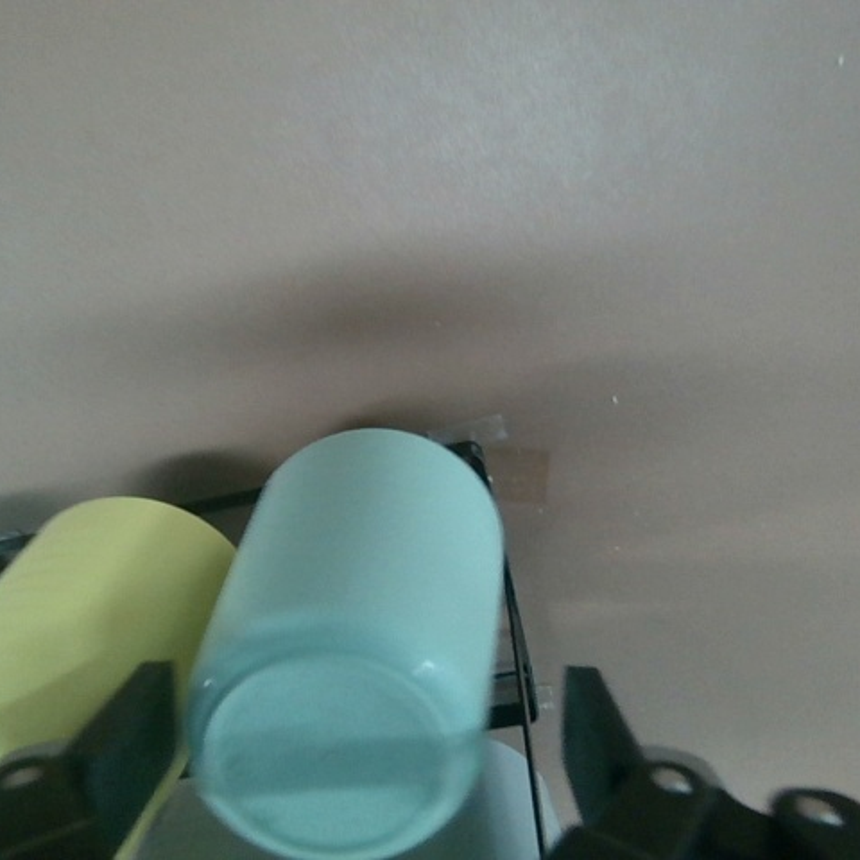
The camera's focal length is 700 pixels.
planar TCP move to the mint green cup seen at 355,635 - 0.2 centimeters left, then 2.6 centimeters up
